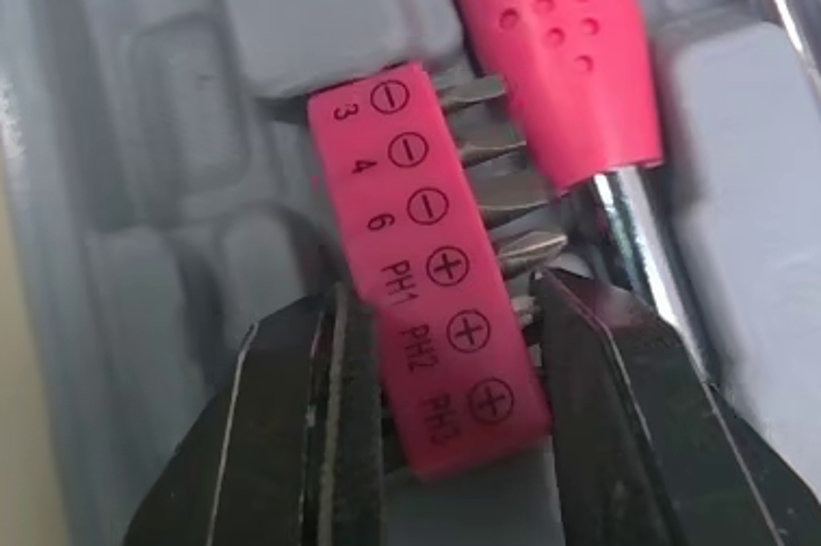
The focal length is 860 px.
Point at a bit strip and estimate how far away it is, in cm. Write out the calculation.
Location: (399, 189)
Opposite edges: (368, 78), (484, 461)
Size in the image = √((484 - 368)² + (461 - 78)²) = 400 px
Actual size ≈ 4.7 cm
Depth = focal length · actual size / size in the image = 860 · 4.7 / 400 = 10.1 cm
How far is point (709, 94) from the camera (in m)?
0.105
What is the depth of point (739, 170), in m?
0.104
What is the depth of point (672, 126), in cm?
10.6
